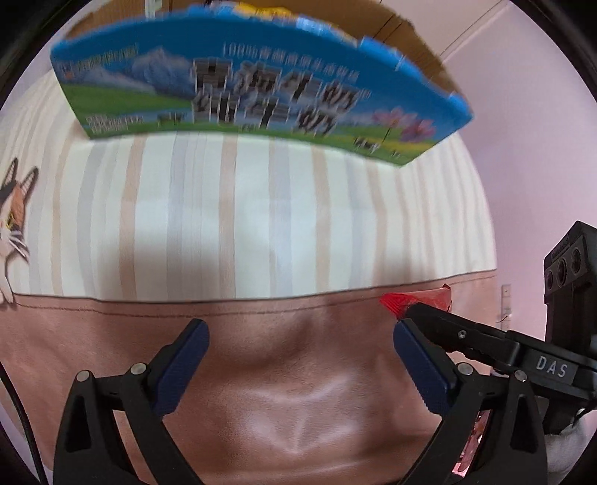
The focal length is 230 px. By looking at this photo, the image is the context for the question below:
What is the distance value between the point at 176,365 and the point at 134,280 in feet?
0.374

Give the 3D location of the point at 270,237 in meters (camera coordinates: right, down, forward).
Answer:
(-0.024, -0.010, 0.185)

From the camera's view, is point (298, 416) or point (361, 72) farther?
point (298, 416)

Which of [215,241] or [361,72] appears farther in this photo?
[215,241]

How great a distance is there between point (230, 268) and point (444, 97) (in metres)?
0.219

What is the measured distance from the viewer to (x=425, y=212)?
244mm

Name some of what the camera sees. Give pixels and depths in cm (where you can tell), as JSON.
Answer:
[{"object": "cream striped sheet", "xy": [261, 224], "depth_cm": 18.4}, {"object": "brown band", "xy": [279, 391]}]

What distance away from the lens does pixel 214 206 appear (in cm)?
17.4

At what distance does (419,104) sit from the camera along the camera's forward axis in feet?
0.448

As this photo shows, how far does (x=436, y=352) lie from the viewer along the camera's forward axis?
7.4 cm

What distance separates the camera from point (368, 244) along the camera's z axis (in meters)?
0.213

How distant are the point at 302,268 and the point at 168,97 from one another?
17.6 cm

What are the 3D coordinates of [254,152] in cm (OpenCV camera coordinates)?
(-4.1, -8.7, 18.9)

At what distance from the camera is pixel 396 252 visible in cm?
22.2

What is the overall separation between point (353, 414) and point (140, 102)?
1.085ft

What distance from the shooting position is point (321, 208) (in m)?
0.202

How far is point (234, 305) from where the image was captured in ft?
0.557
